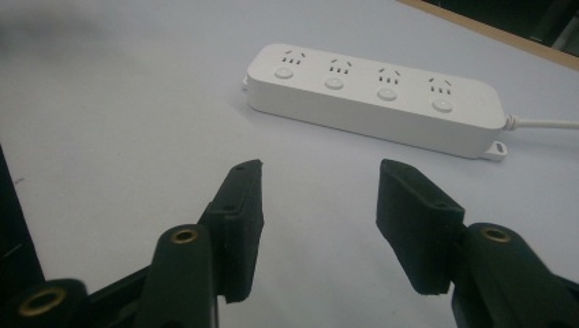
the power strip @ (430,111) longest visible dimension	8 inches
